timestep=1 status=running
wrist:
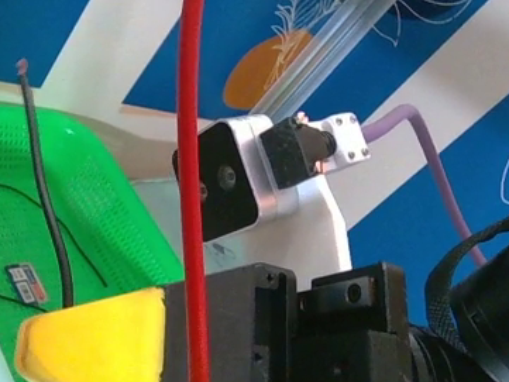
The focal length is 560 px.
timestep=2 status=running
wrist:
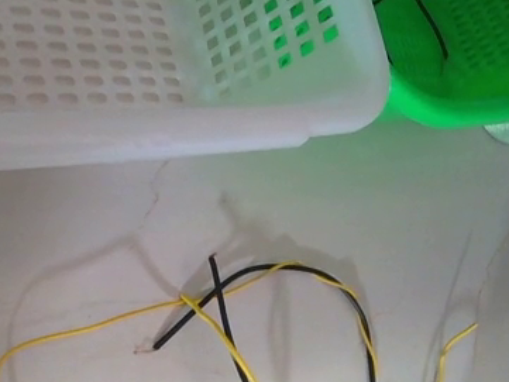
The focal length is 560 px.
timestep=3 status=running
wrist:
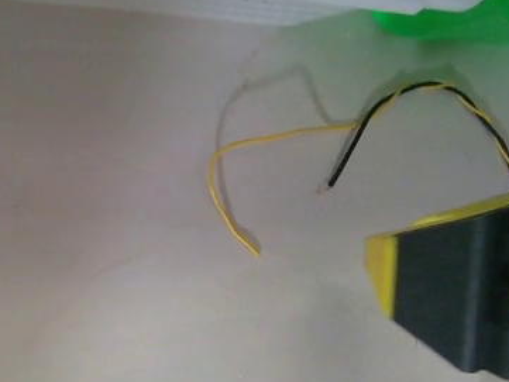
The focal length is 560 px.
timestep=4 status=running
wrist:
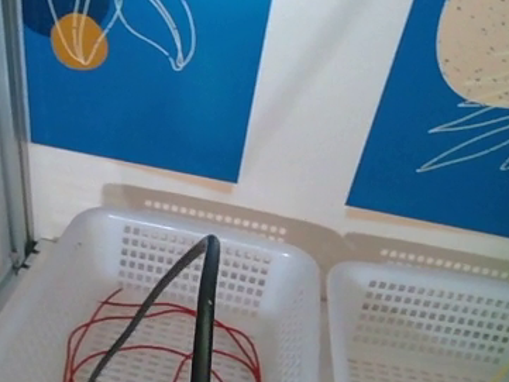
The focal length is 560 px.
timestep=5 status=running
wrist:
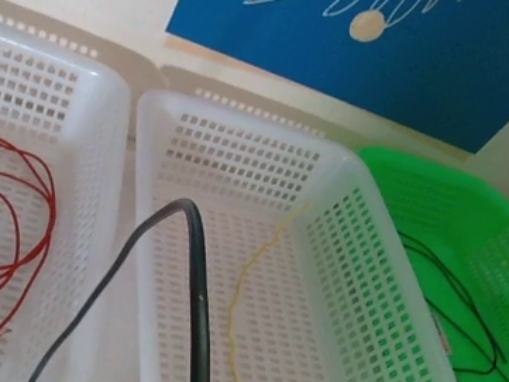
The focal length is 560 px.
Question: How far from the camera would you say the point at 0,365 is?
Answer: 37.6 centimetres.

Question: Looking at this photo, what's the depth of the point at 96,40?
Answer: 57.0 centimetres.

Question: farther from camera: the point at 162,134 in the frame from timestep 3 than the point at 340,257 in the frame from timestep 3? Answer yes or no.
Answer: No.

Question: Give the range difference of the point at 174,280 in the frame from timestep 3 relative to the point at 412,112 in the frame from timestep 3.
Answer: -13.1 centimetres.

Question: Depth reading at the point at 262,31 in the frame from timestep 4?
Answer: 54.4 centimetres.

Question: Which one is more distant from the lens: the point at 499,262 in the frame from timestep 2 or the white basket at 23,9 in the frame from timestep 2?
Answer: The point at 499,262 in the frame from timestep 2.

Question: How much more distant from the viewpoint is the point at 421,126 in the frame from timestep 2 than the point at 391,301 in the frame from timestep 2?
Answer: 7.4 centimetres.

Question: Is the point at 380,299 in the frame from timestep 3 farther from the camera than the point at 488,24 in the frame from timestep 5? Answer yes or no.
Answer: No.

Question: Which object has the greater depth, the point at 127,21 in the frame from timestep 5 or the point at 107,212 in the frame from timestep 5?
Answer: The point at 127,21 in the frame from timestep 5.

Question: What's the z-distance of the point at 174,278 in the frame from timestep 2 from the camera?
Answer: 28.6 centimetres.

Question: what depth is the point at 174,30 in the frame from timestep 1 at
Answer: 69.2 centimetres.

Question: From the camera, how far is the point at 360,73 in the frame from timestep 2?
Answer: 25.8 centimetres.

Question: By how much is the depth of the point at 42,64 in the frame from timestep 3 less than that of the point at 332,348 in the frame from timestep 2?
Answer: 9.1 centimetres.

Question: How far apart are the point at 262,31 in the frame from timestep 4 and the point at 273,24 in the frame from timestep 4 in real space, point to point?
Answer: 1.1 centimetres.

